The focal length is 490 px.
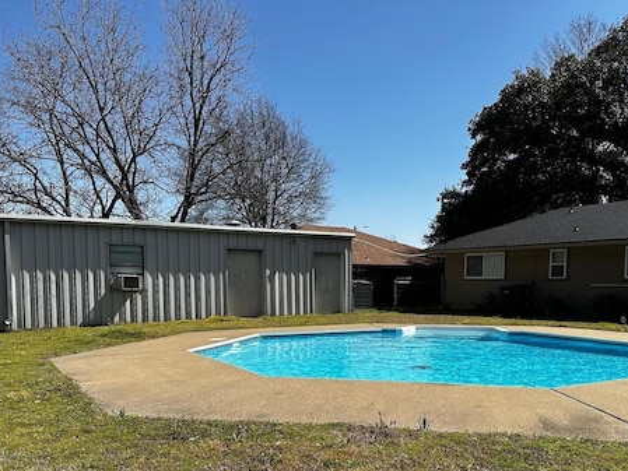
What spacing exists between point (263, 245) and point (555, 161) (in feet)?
53.2

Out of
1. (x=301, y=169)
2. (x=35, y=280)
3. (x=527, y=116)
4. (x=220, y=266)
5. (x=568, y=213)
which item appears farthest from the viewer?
(x=301, y=169)

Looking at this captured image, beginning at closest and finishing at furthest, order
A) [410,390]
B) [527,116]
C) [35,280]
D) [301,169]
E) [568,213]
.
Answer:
1. [410,390]
2. [35,280]
3. [568,213]
4. [527,116]
5. [301,169]

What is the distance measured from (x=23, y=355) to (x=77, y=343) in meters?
1.46

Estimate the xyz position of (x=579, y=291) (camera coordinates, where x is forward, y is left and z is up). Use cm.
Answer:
(1463, -825, -174)

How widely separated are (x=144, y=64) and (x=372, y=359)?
51.2 ft

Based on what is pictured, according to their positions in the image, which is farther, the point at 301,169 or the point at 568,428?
the point at 301,169

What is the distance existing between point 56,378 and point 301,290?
9852 mm

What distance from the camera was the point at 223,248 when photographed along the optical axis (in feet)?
46.3

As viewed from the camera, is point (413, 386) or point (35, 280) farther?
point (35, 280)

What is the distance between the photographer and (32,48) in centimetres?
1841

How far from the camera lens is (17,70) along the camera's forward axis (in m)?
18.3

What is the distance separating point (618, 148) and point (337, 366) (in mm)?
20889

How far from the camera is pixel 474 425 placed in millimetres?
3926

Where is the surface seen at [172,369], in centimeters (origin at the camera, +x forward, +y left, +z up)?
(667, 187, -179)

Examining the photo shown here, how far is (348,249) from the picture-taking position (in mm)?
16441

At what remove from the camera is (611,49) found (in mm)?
22723

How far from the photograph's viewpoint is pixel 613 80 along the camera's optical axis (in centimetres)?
2170

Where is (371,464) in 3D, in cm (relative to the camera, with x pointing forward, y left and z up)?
(310, -37, -147)

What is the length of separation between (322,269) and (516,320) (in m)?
6.19

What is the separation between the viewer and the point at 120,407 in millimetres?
4712

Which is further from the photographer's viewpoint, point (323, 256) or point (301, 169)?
point (301, 169)

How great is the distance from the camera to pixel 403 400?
480cm
